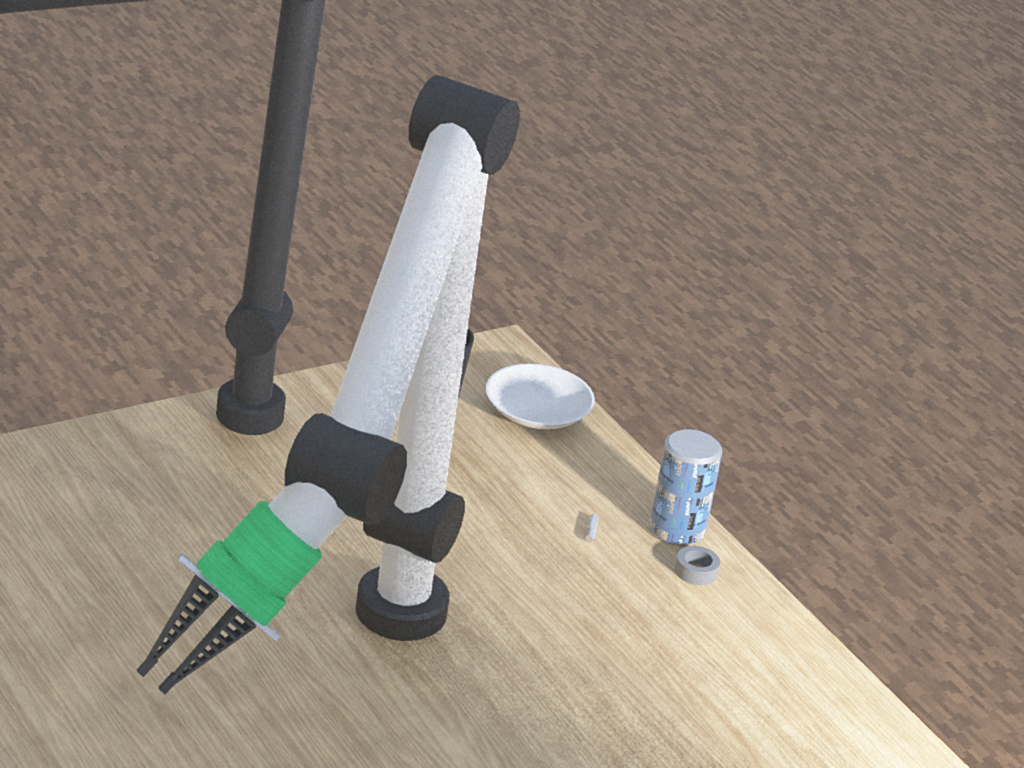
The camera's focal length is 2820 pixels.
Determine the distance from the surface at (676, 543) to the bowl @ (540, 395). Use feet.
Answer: 1.1 feet
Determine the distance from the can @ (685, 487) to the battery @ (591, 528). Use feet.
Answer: 0.4 feet
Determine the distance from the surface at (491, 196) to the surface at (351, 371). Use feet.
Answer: 10.5 feet
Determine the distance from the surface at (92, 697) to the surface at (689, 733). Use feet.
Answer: 2.0 feet
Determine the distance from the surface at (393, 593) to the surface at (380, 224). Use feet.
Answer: 8.5 feet
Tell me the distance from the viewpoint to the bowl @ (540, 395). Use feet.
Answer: 11.3 feet
